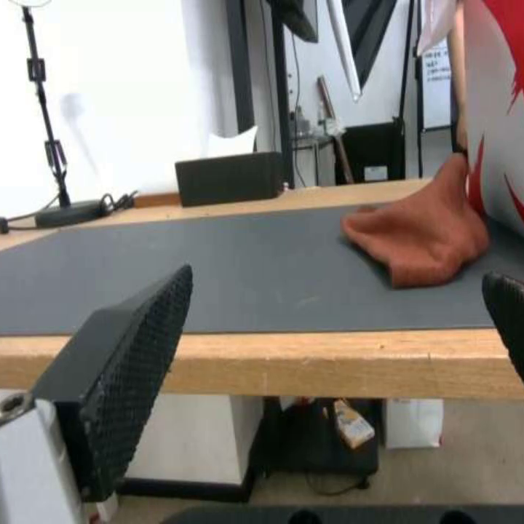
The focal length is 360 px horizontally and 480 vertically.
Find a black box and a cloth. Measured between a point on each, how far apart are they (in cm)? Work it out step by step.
Black box: at (243, 177), depth ≈ 79.9 cm
Cloth: at (427, 233), depth ≈ 30.7 cm
Difference across the image ≈ 27.4 cm
Depth difference = 79.9 − 30.7 = 49.2 cm
Total distance = √(difference across the image² + depth difference²) = √(27.4² + 49.2²) = 56.3 cm
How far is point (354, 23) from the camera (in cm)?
132.1
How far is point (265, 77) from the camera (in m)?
1.179
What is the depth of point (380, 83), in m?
2.702
